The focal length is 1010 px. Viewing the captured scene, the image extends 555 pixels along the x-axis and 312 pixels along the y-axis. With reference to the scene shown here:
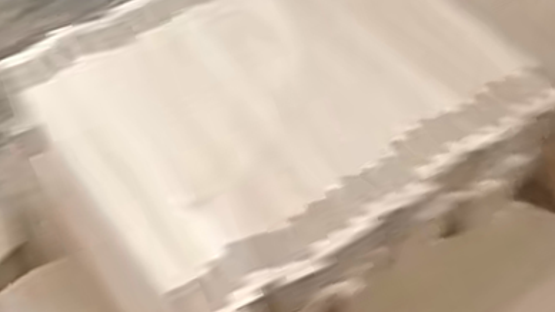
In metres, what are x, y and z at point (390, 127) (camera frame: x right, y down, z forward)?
(0.099, -0.025, 0.888)

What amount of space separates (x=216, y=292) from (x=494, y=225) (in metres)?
0.304

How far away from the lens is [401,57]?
94.7cm

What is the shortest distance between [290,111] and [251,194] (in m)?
0.093

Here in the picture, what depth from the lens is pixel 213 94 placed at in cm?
92.3

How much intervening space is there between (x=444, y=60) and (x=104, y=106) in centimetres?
31.2

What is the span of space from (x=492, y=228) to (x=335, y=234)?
8.87 inches

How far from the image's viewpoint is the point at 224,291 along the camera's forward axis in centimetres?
82.5

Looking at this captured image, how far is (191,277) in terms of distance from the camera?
2.717 ft

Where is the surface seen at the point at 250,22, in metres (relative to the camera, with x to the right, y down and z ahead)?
(-0.026, -0.131, 0.991)

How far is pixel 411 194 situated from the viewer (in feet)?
2.722

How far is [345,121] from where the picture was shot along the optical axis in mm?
899

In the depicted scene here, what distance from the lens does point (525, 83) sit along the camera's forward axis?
2.951ft

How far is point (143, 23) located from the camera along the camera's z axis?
1.010 meters

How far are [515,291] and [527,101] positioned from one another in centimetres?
19.3

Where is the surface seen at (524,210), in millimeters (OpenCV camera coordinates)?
(242, 54, 976)

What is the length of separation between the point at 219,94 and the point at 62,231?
0.215 m

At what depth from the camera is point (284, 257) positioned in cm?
82.8
